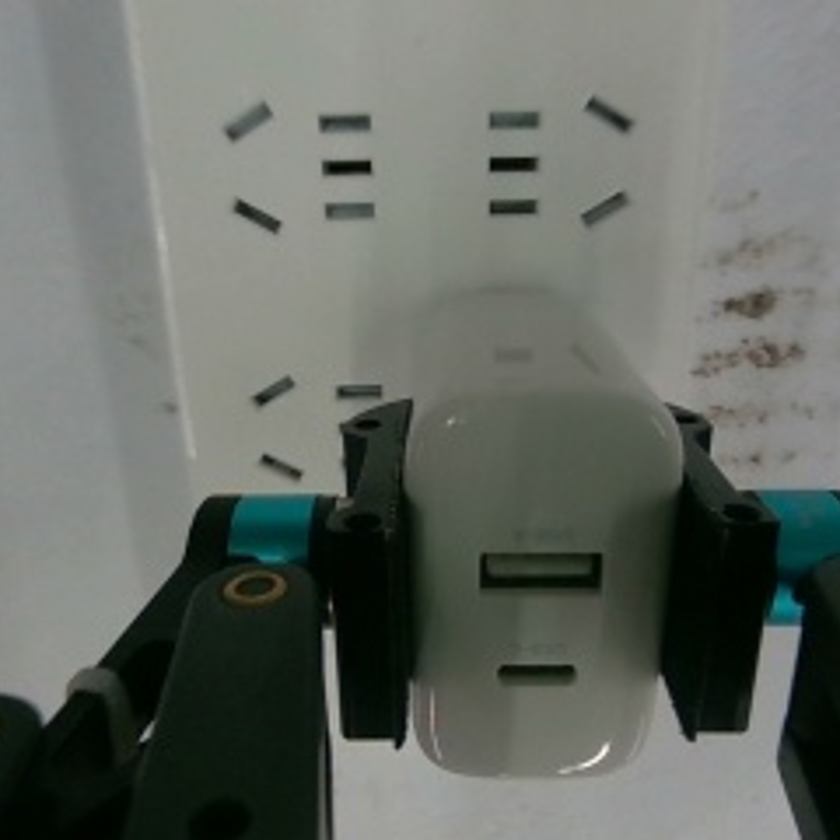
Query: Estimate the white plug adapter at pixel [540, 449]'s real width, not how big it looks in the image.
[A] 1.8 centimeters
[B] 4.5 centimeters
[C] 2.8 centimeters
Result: [C]
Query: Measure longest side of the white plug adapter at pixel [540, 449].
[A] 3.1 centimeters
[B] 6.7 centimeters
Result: [B]
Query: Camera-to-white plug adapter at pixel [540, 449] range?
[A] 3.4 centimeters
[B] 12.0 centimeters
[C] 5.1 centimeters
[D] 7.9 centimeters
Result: [D]
